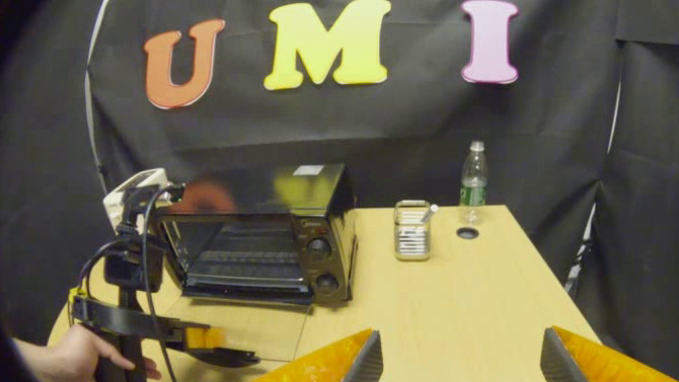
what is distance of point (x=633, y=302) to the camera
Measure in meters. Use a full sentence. The z-distance from the camera to point (x=633, y=302) is 0.637 m.
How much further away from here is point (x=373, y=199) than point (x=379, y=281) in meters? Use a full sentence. Seen from the camera, point (x=373, y=199) lies further off than point (x=379, y=281) by about 0.412 m.
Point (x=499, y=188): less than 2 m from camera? Yep
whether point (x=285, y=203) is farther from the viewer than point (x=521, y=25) Nope
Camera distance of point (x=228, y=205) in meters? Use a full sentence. Looking through the camera, point (x=228, y=205) is about 0.537 m away.
